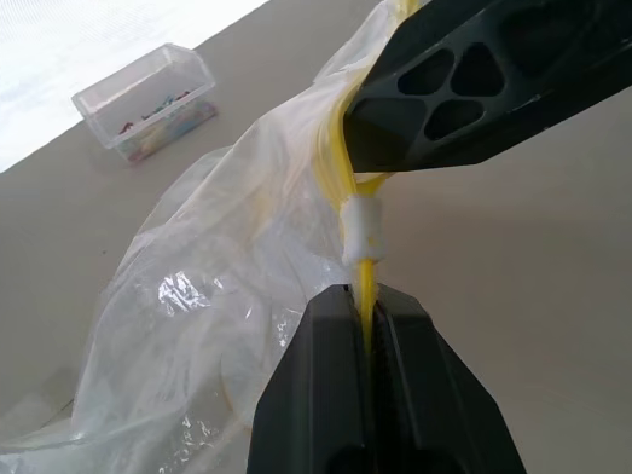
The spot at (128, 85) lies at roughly 482 millimetres from the camera.
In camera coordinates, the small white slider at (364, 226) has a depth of 84 millimetres.
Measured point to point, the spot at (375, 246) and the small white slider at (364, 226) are 4 millimetres apart.
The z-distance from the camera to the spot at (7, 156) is 682 millimetres.
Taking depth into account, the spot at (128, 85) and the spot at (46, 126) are 301 millimetres apart.
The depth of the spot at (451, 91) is 74 millimetres.
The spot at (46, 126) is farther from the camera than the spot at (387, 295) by 617 millimetres.
